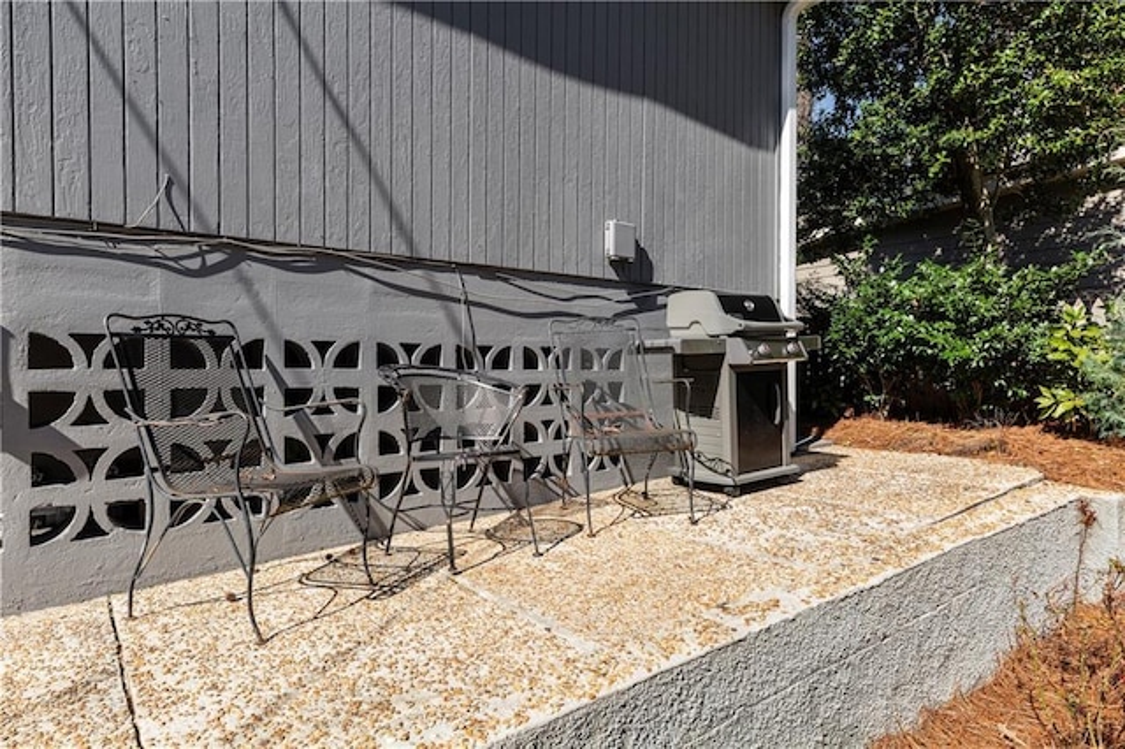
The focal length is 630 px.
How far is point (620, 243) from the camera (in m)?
4.035
